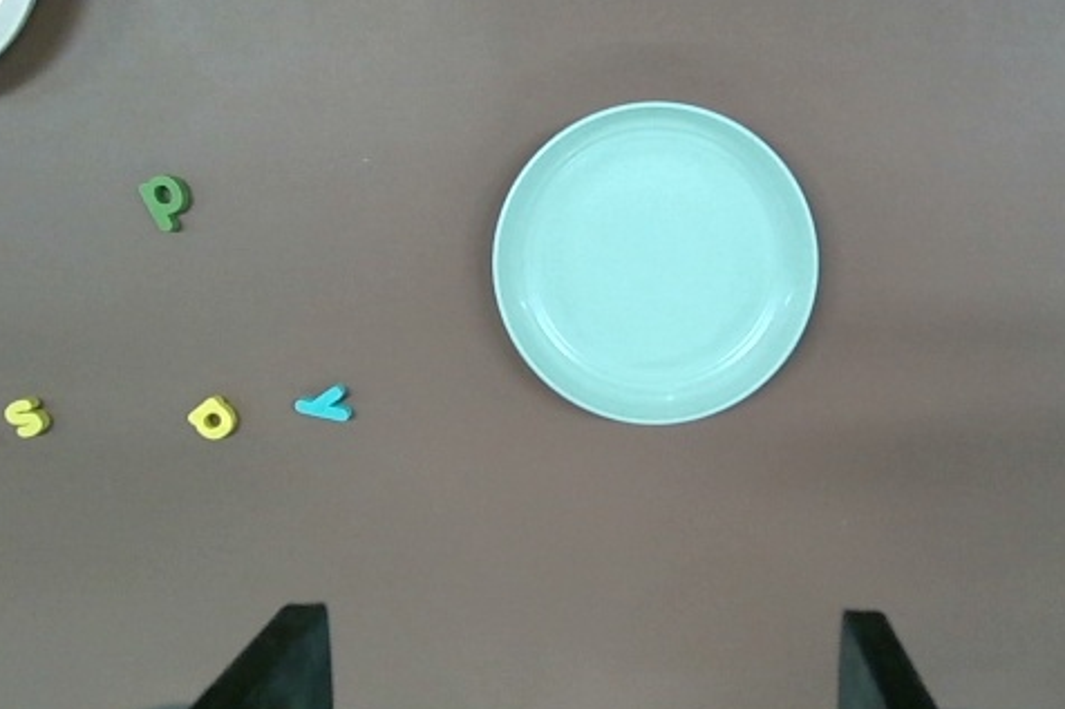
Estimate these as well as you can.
Prompt: Would you mind estimating how wide the blue plate at 656,242 is? Reply in plain English.
Response: Just about 19.9 cm.

Prompt: Distance of the blue plate at 656,242 from the lens? Reply in plain English.
Response: Somewhere near 54.8 cm.

